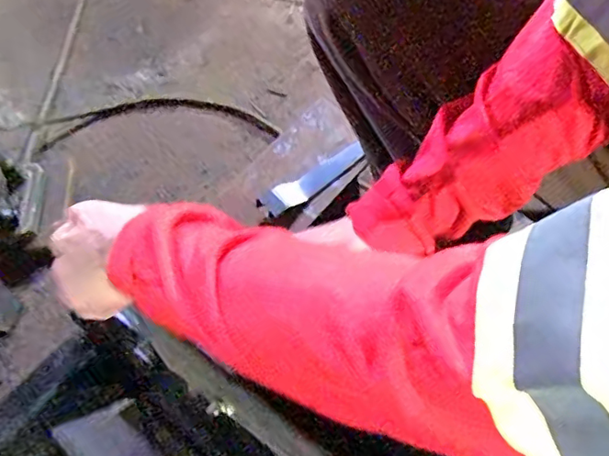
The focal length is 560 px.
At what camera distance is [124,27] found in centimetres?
110.0

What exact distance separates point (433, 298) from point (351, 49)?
1.034ft

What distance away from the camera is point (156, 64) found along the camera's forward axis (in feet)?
3.378

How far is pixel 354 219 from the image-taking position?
1.269 ft

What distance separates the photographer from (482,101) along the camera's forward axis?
0.361 m

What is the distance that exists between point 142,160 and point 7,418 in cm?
46.5

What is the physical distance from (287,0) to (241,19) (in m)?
0.096

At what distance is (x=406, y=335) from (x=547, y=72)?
232mm

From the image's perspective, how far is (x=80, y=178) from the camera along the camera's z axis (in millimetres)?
876

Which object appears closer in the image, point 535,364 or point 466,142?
point 535,364

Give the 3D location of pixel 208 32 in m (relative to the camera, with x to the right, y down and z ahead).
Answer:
(-0.176, -0.366, 1.070)

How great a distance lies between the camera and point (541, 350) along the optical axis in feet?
0.447

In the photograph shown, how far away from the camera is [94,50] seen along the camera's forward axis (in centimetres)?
107.6

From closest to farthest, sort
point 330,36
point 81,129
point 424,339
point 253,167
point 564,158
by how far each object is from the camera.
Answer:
point 424,339
point 564,158
point 330,36
point 253,167
point 81,129

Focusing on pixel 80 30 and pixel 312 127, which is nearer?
pixel 312 127

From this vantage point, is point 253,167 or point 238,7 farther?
point 238,7

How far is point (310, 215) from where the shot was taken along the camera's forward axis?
567 millimetres

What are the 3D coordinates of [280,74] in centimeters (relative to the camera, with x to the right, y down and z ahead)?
(-4.0, -27.1, 99.6)

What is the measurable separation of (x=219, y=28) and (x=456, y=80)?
71.7cm

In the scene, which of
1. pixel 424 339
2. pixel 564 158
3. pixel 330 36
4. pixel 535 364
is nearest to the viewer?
pixel 535 364

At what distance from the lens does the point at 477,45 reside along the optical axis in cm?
45.0

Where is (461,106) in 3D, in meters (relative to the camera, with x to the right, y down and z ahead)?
(0.110, -0.085, 0.376)

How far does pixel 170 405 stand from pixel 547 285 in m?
0.340
